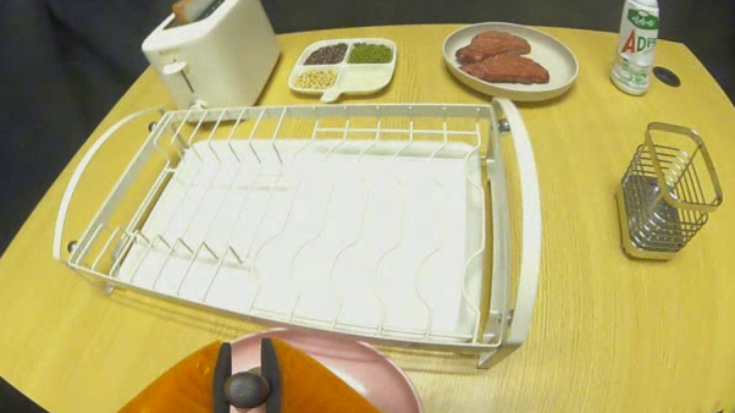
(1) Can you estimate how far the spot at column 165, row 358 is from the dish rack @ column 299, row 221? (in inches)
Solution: 7.9 in.
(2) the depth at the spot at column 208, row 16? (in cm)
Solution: 45.1 cm.
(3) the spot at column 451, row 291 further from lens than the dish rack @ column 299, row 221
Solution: No.
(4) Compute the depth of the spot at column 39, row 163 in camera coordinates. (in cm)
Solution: 68.3 cm.
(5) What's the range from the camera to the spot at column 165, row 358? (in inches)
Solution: 12.1 in.
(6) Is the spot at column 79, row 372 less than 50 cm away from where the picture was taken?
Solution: Yes.
